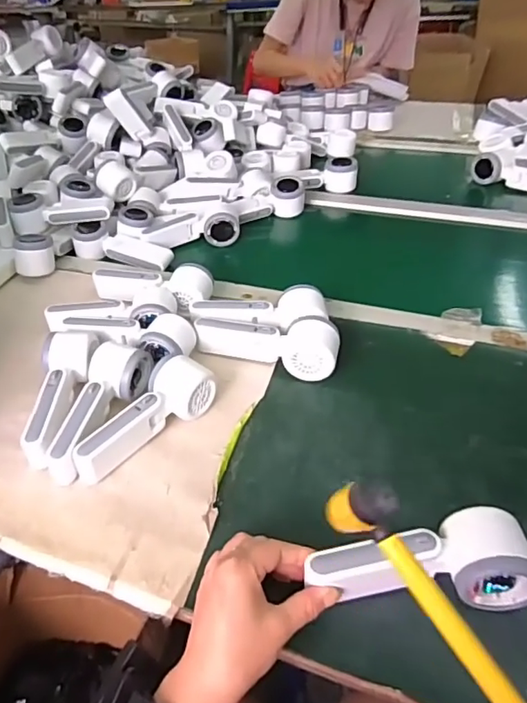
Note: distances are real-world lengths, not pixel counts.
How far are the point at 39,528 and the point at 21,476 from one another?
0.07 m

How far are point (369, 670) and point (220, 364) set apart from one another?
34.4 centimetres

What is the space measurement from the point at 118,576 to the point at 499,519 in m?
0.30

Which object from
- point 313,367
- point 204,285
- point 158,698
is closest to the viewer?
point 158,698

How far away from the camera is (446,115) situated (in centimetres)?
145.4

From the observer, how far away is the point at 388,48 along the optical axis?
1687mm

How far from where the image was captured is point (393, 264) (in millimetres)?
2044

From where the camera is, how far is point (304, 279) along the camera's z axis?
2.07m

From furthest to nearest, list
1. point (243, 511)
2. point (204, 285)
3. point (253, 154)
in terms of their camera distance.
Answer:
1. point (253, 154)
2. point (204, 285)
3. point (243, 511)

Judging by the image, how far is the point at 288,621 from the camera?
15.31 inches

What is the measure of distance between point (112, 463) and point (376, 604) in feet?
0.83

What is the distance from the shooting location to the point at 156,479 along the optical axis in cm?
50.9

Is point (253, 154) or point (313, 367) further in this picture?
point (253, 154)

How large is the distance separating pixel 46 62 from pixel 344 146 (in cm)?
65.6

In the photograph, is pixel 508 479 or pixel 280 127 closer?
pixel 508 479

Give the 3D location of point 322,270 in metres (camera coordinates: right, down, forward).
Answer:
(0.205, -0.317, 2.038)

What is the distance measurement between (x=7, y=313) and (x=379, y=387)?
51.9cm

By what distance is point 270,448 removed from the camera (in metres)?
0.55

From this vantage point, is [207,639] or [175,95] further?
[175,95]

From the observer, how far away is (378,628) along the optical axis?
415mm

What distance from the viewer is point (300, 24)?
63.22 inches

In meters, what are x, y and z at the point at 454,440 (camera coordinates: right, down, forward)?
(0.184, 0.085, 0.572)

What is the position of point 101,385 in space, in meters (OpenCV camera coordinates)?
(-0.176, 0.035, 0.550)
